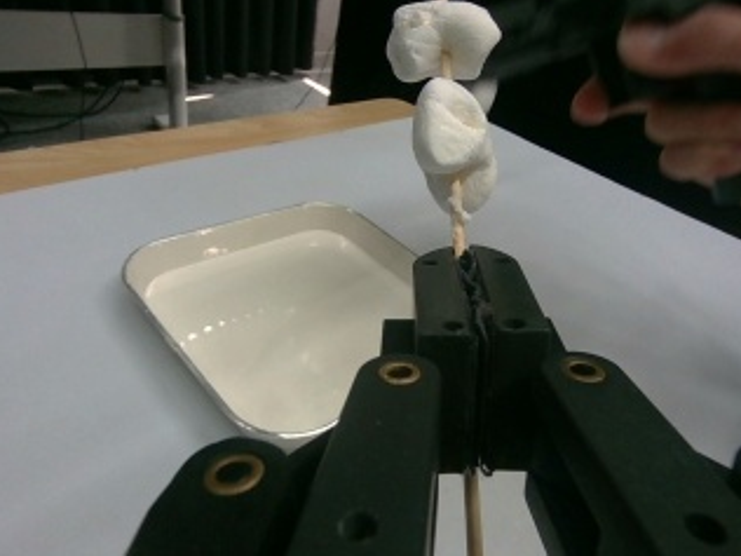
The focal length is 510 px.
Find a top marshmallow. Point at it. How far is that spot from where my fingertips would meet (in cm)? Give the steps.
Where the fingertips would meet: pixel (456, 308), depth ≈ 11.4 cm
Top marshmallow: pixel (439, 26), depth ≈ 11.2 cm
Forward = object depth - fingertip depth = 11.2 - 11.4 = -0.2 cm
Right of the fingertips ≈ -0.4 cm
Down from the fingertips ≈ -6.2 cm
Straight-line distance = √(forward² + right² + down²) = √((-0.2)² + (-0.4)² + (-6.2)²) = 6.2 cm
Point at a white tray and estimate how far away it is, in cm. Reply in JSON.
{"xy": [268, 292], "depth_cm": 29.0}
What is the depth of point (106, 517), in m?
0.180
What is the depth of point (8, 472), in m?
0.185
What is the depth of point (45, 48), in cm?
138.9
